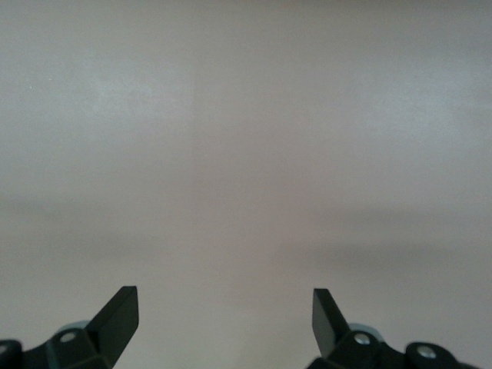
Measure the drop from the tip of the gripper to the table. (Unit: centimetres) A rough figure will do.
39cm

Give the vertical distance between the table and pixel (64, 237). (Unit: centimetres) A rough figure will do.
0cm

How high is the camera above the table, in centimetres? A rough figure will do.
54cm

